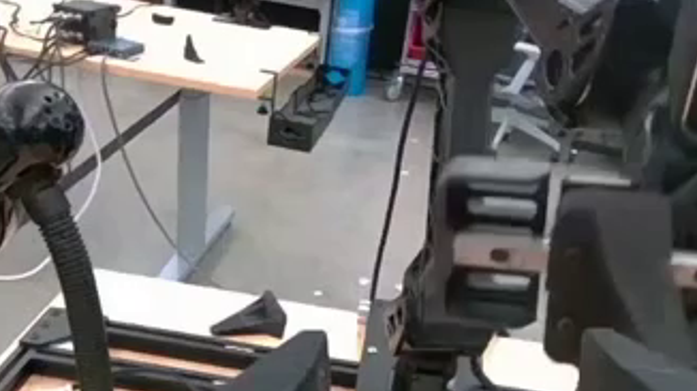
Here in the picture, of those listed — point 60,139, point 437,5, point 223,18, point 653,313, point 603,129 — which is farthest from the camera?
point 223,18

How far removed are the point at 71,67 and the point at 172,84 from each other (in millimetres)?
272

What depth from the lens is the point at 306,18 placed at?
12.928ft

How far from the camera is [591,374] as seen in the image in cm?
9.8

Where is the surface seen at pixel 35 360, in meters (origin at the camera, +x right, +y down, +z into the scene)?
(-0.287, 0.152, 0.646)

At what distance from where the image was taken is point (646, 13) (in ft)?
0.942

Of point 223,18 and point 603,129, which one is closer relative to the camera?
point 603,129

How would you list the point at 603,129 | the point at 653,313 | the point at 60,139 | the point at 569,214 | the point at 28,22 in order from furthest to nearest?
the point at 28,22, the point at 60,139, the point at 603,129, the point at 569,214, the point at 653,313

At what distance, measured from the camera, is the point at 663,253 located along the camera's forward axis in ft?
0.583

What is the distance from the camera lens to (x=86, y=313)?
0.447 metres

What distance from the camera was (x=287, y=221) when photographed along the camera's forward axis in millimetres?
2830

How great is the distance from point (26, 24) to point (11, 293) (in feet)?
2.719

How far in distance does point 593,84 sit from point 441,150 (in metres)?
0.270

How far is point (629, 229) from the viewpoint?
0.593 ft

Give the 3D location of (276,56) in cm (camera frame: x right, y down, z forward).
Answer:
(-20.4, -40.2, 207.8)

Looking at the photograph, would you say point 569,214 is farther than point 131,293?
No

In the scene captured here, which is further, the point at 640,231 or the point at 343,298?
the point at 343,298

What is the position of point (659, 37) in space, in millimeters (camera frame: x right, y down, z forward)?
(133, -67, 291)

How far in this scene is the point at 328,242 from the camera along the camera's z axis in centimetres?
272.6

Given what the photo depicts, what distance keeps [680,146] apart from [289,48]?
2.033 metres

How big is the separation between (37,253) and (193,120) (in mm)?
773

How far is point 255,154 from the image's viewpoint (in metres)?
3.394

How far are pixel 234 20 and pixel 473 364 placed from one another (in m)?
1.951
